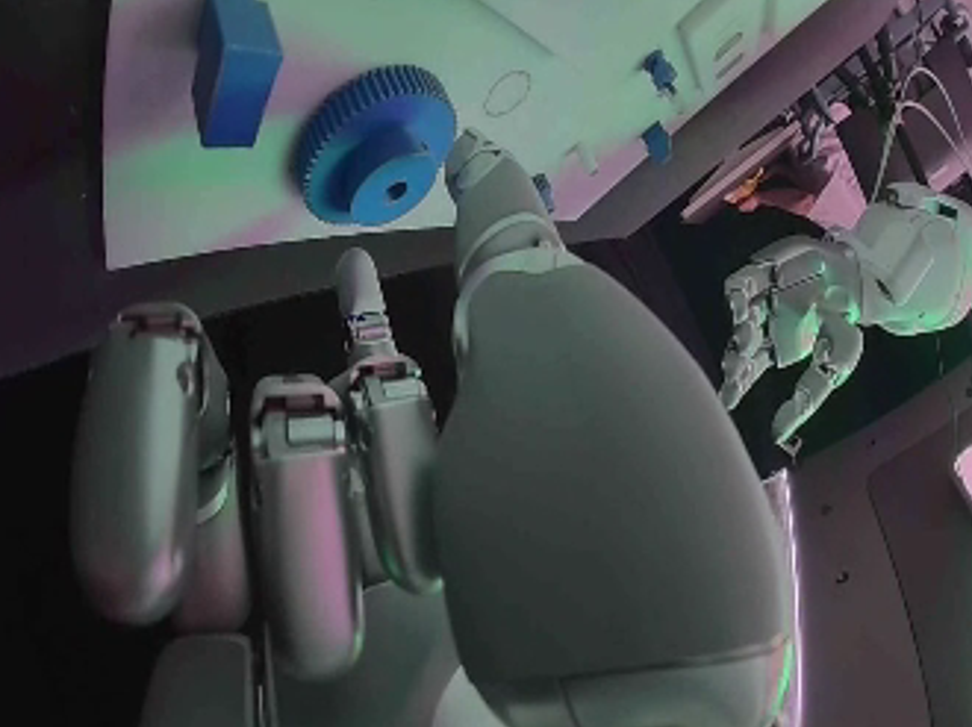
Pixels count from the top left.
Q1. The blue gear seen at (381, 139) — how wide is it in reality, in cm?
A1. I'd say 5.7 cm.

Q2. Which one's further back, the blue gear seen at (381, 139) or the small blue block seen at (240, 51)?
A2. I'd go with the blue gear.

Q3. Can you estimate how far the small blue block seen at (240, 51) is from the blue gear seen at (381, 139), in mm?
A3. ~66 mm

